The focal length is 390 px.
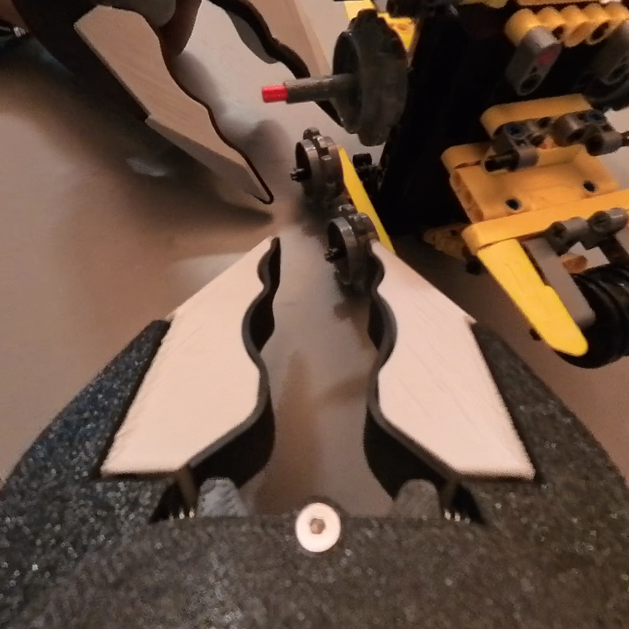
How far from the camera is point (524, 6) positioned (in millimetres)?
99

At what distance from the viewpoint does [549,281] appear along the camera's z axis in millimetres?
114

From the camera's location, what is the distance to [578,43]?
0.356 ft

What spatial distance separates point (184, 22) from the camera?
0.648 feet

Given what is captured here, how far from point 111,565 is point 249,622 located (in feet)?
0.062

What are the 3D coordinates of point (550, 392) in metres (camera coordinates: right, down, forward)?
(0.047, 0.014, 0.076)

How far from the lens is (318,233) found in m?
0.200

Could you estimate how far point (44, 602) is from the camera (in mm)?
50

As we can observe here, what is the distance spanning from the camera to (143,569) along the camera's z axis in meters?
0.052

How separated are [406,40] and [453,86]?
2.4cm

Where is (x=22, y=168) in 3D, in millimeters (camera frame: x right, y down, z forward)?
(-152, -79, 203)

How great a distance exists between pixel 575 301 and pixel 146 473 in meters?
0.117

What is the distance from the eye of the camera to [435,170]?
150 millimetres

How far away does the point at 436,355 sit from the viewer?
0.085 m

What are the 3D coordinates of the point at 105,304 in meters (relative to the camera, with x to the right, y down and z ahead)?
(-0.093, -0.007, 0.178)
